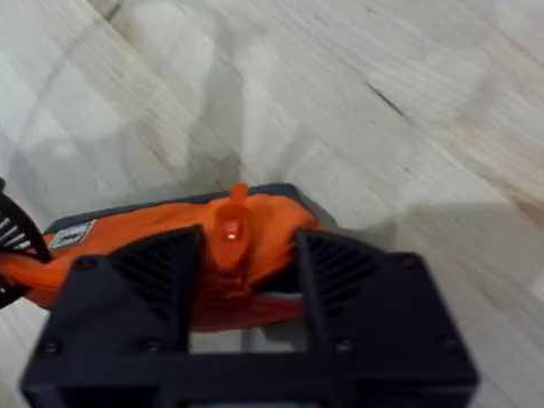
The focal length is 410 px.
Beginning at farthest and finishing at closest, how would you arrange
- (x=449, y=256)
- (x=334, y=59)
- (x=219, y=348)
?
(x=219, y=348), (x=334, y=59), (x=449, y=256)

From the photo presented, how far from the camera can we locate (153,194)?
307 millimetres

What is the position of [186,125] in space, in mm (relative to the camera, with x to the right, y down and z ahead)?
(-63, -58, 299)

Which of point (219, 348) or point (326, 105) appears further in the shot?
point (219, 348)

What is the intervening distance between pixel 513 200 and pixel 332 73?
127 mm

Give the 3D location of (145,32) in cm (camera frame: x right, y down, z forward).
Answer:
(-9.7, -13.2, 31.1)

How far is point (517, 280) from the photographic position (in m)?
0.234

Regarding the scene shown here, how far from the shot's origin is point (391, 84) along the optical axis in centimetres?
25.5

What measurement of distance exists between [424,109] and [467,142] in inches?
1.20

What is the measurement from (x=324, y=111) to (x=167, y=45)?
0.435ft

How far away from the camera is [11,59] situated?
35.6cm

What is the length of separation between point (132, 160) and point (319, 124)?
14.6 centimetres

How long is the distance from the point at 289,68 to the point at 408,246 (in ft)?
0.447

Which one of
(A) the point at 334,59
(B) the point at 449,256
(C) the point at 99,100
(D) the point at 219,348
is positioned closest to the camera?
(B) the point at 449,256

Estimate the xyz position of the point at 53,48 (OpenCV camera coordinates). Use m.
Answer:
(-0.186, -0.133, 0.340)

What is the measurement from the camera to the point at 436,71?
0.812 ft

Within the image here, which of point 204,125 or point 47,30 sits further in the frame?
point 47,30

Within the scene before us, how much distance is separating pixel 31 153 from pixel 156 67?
14.1 cm

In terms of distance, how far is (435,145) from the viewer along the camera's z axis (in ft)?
0.810

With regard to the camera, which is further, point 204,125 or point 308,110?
point 204,125

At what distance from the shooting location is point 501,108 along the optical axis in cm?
23.7

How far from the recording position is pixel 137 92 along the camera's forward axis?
12.31 inches

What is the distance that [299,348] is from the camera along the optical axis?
10.63 inches
